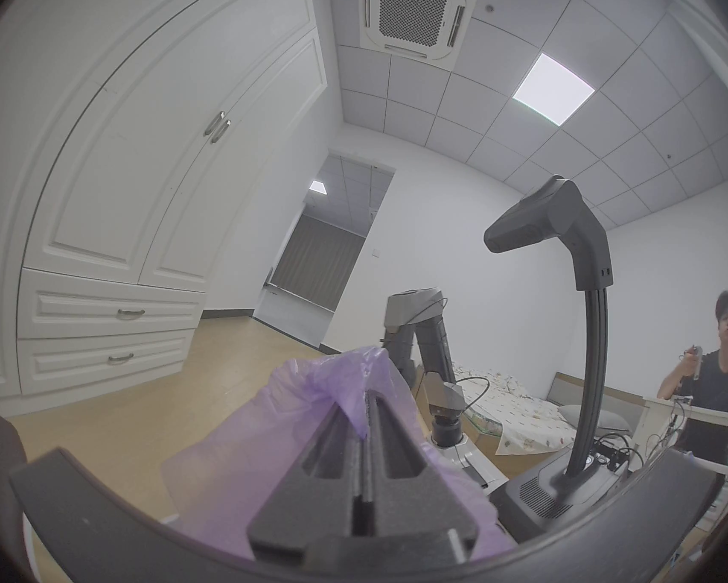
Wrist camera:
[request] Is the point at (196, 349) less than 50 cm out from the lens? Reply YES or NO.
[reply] NO
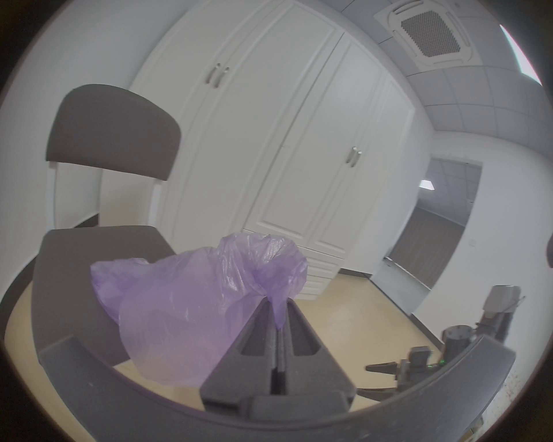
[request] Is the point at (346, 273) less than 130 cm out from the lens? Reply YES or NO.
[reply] NO
